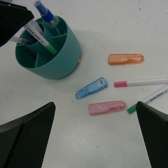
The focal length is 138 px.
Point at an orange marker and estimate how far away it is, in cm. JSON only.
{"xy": [125, 58], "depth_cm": 33.0}
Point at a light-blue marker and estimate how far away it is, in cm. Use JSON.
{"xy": [91, 87], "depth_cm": 33.3}
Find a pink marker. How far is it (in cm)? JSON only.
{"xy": [107, 107], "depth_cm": 30.6}
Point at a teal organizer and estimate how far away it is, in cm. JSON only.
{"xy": [57, 61], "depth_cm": 30.1}
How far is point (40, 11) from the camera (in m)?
0.274
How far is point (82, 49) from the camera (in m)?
0.395
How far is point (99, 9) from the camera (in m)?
0.426
